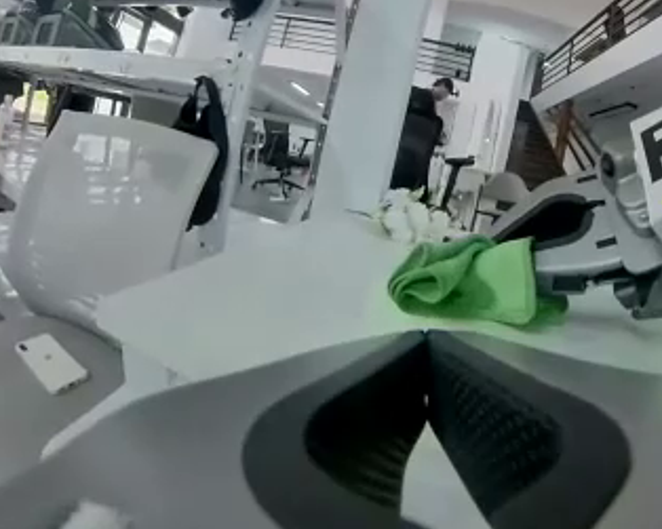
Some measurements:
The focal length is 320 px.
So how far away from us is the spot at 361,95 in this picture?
about 877mm
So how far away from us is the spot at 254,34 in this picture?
about 496mm
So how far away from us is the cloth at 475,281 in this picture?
about 209mm
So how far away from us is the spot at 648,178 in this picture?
about 110mm
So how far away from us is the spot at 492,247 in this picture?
about 207mm
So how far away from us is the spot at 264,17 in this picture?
about 484mm
